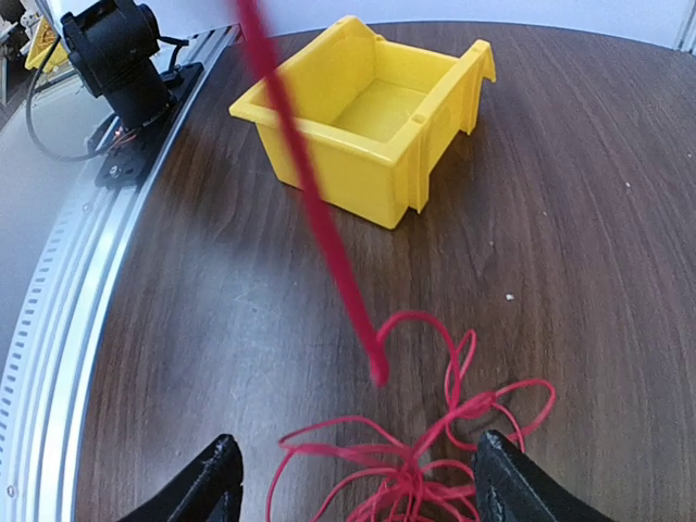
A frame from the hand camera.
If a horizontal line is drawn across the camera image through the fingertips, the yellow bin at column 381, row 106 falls above it.
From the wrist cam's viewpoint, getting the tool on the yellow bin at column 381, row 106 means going up.
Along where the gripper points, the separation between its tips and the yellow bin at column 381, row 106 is 26 centimeters.
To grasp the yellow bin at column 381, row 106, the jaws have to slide right.
